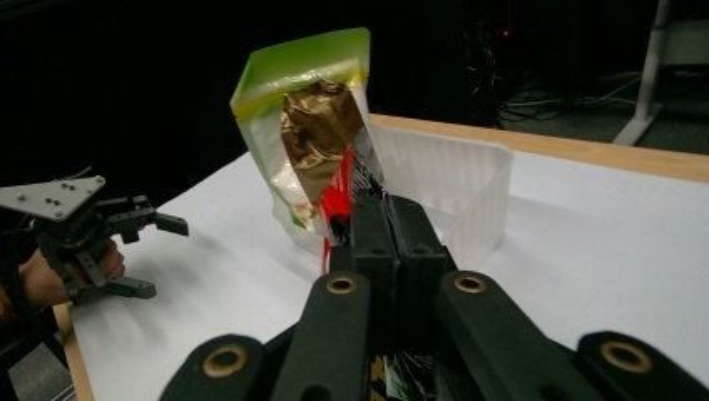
Question: Which is at a greater distance from the camera, the spot at pixel x=398, y=340 or the spot at pixel x=276, y=263?
Answer: The spot at pixel x=276, y=263

Question: From this vantage point, how far off is the spot at pixel x=413, y=121? Answer in centimeters. Don't use digits.
Answer: Sixty-five centimetres

Question: How far apart, point to point, are the spot at pixel x=276, y=263 and the spot at pixel x=413, y=121? Answer in centimeters. Don't use digits.
Answer: Thirty-seven centimetres

Question: The spot at pixel x=597, y=149 closer than the spot at pixel x=61, y=176? Reply YES or NO.
Answer: YES

Question: Is it the case that the spot at pixel x=642, y=284 is closer to the camera than the spot at pixel x=112, y=370? Reply YES or NO.
Answer: YES

Question: If you stretched a string from the spot at pixel x=642, y=284 straight to the spot at pixel x=61, y=176, how long would it be? Answer in centimeters. Don't use digits.
Answer: One hundred thirty-five centimetres

